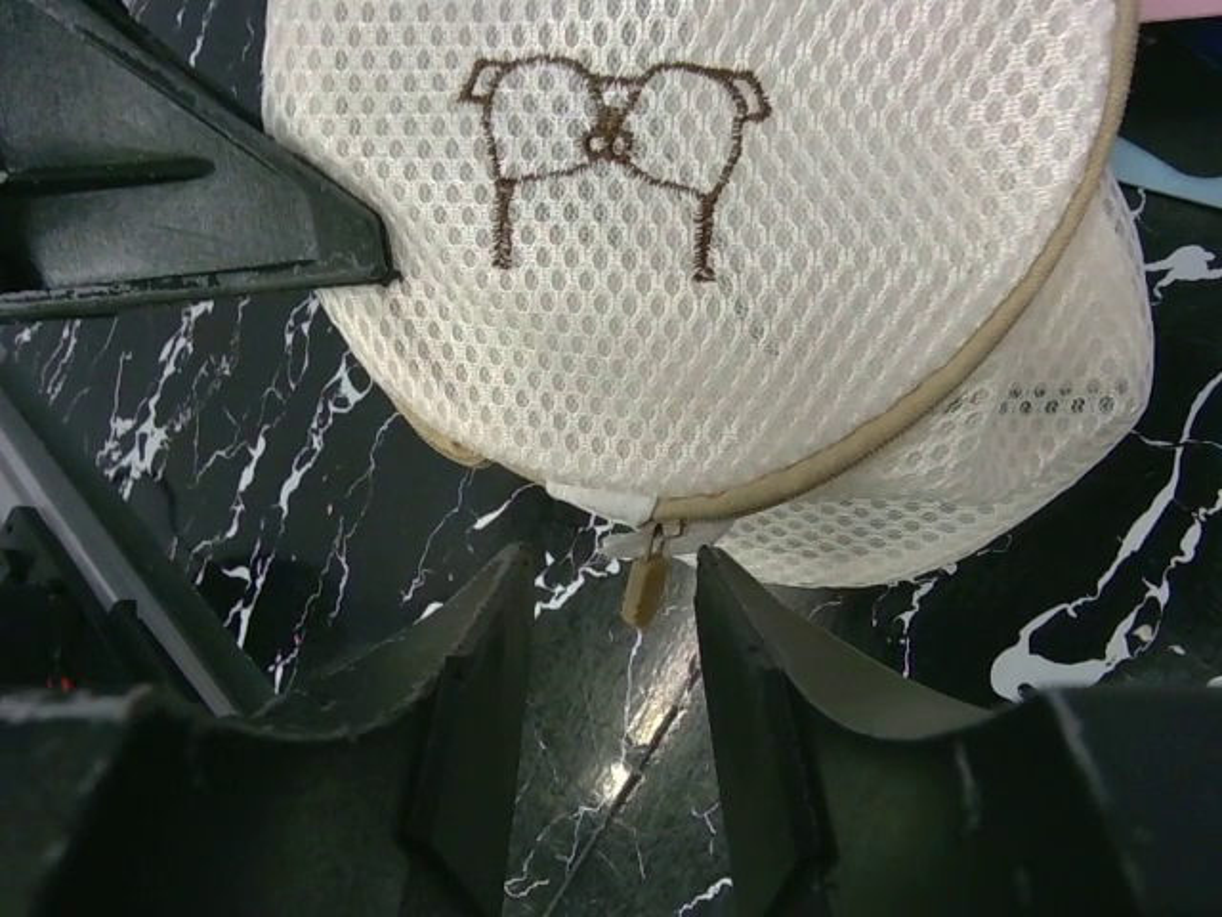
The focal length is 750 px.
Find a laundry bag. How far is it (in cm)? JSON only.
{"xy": [688, 251], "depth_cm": 13.7}
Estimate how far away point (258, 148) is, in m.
0.142
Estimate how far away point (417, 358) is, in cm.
15.2
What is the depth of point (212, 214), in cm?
14.4
